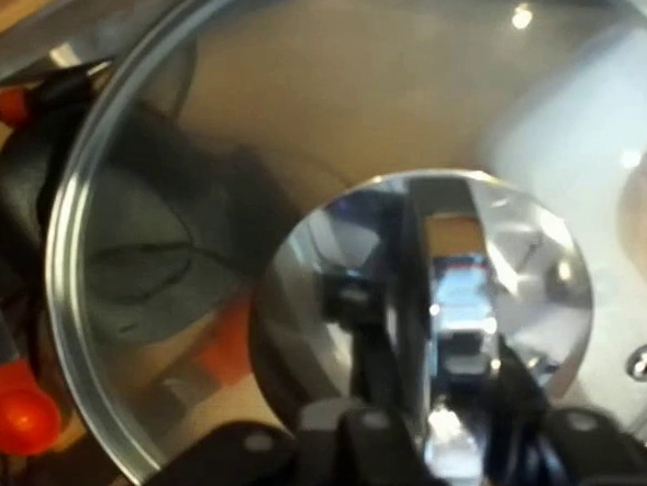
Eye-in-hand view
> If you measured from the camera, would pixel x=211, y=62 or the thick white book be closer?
This photo doesn't show any thick white book.
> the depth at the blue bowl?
The camera can't see the blue bowl from here.
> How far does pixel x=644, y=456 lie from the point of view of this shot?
The camera is 12.3 centimeters from pixel x=644, y=456.
